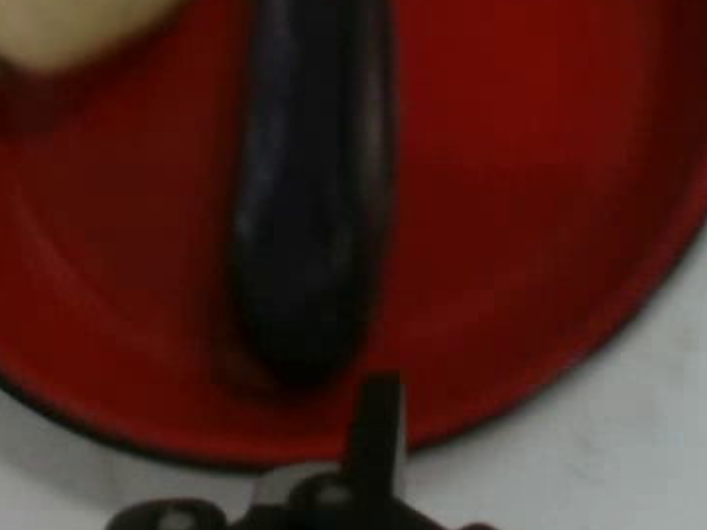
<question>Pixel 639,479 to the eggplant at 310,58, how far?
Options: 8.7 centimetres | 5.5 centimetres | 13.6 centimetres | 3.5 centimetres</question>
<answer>13.6 centimetres</answer>
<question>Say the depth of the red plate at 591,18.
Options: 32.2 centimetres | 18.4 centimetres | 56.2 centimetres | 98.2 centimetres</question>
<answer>32.2 centimetres</answer>
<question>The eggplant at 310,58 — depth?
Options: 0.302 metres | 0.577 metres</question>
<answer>0.302 metres</answer>
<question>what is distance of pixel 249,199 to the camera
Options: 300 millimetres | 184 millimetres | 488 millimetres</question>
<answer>300 millimetres</answer>
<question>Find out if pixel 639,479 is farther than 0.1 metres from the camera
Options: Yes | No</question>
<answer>Yes</answer>
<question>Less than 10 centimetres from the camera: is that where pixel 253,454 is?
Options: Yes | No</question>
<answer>No</answer>
